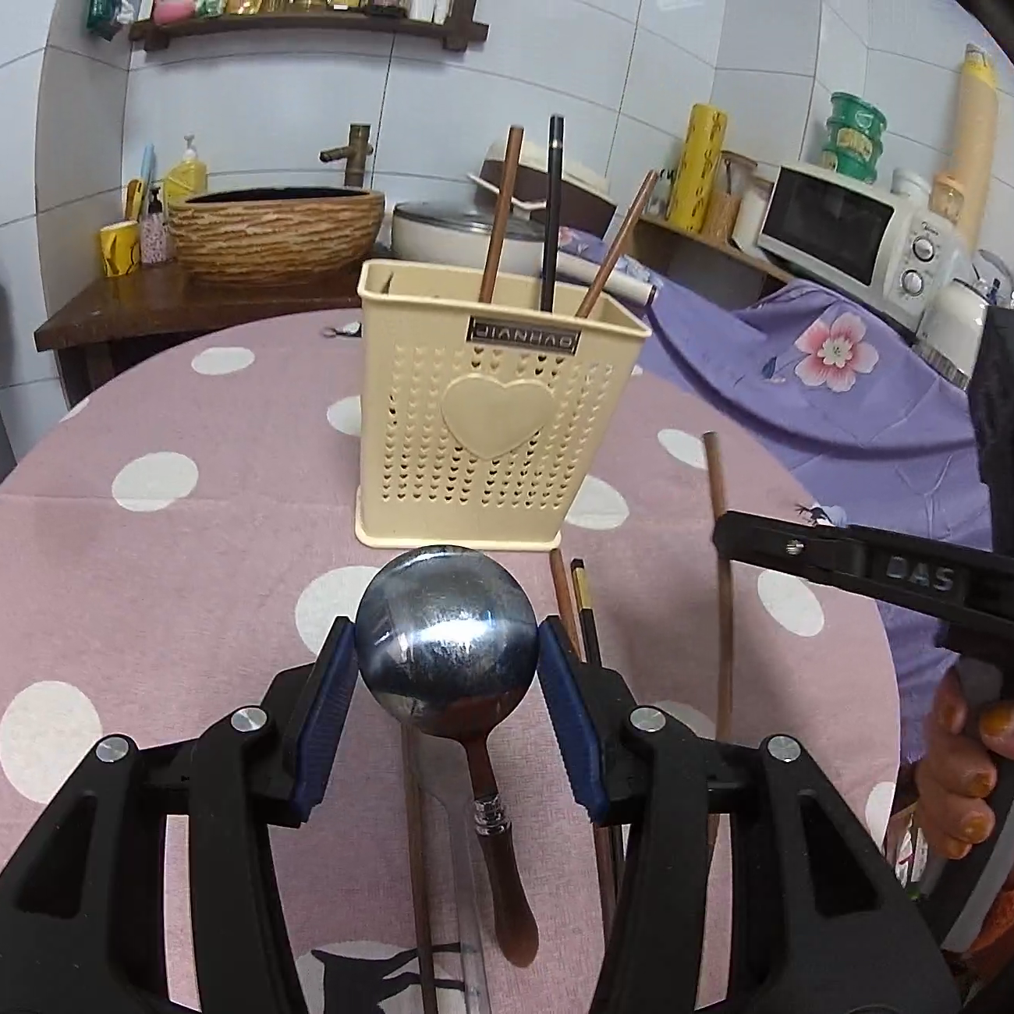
- range the round desk at pixel (150, 562) to the cream perforated utensil holder at pixel (498, 422): 0.220 meters
- true width of the cream perforated utensil holder at pixel (498, 422): 0.129 meters
- proximity winner the cream perforated utensil holder at pixel (498, 422) vs the ladle at pixel (447, 636): the ladle
- the round desk at pixel (150, 562) z-depth: 0.251 meters
